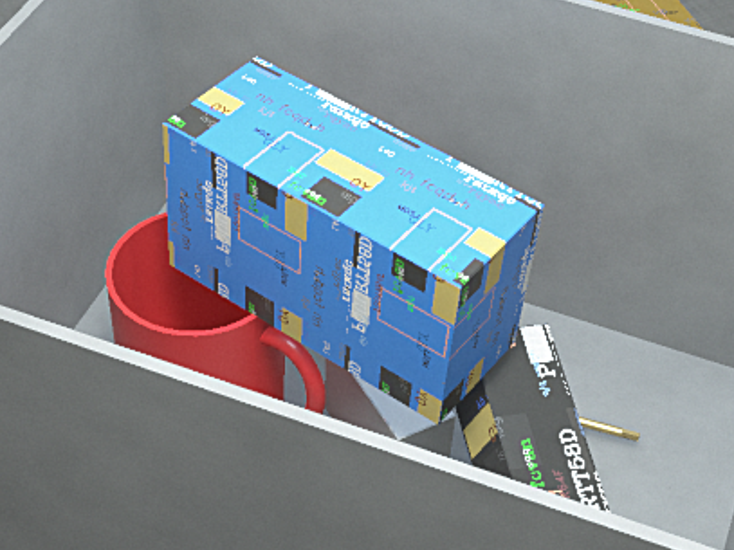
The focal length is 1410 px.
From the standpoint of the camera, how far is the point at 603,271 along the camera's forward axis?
814 millimetres

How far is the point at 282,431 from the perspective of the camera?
52.1cm

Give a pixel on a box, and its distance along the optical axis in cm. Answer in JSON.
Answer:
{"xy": [348, 235], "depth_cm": 61.5}

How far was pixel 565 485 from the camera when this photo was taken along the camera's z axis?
682mm

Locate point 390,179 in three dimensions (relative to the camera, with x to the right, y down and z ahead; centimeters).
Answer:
(1.1, -4.3, 63.4)

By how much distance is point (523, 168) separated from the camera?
785 millimetres

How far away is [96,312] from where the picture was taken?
2.739ft

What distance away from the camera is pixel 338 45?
776 mm

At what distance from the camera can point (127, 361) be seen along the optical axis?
1.733 ft

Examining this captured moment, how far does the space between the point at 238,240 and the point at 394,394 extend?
10.3 cm

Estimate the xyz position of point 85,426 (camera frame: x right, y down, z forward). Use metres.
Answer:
(-0.114, 0.061, 0.571)

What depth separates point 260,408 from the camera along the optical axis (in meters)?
0.516
